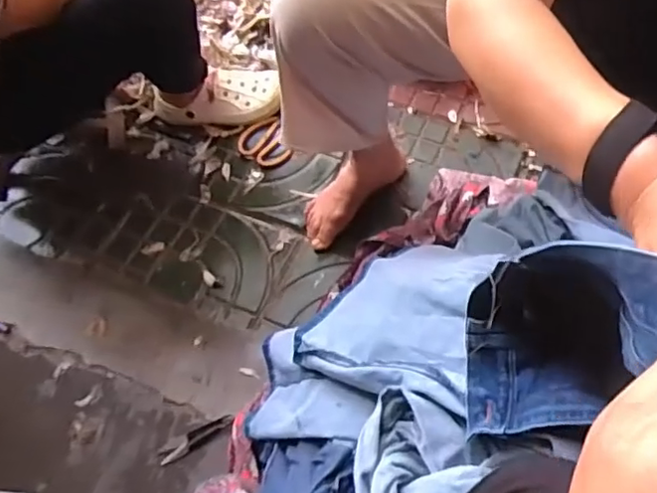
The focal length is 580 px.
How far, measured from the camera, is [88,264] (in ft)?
3.517

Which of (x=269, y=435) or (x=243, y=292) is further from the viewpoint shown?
(x=243, y=292)

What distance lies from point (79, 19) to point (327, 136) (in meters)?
0.406

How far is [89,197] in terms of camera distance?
1.147 meters

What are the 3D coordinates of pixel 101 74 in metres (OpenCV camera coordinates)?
(-0.383, -0.310, 1.108)

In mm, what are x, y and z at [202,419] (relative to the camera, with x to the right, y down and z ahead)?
(-160, 232, 899)

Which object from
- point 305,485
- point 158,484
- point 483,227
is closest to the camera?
point 305,485

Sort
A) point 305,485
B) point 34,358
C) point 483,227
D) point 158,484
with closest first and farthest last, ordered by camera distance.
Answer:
point 305,485
point 483,227
point 158,484
point 34,358

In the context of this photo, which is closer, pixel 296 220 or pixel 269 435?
pixel 269 435

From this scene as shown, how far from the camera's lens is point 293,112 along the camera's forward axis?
79.8cm

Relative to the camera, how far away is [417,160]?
106.0cm

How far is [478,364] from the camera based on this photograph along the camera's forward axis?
556 millimetres

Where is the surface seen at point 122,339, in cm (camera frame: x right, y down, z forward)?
(-28.8, 12.9, 97.7)

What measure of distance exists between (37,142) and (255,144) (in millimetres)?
384

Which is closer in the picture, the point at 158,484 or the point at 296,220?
the point at 158,484

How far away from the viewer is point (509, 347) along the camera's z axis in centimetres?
54.3

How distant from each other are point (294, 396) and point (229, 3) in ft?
2.981

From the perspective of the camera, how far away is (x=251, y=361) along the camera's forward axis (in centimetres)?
94.7

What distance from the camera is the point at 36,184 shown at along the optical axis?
121.5 centimetres

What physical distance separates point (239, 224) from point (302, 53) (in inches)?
17.64

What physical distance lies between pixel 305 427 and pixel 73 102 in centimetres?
75.5

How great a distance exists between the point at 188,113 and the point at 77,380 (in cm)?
48.6

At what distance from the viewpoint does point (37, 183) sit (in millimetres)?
1219
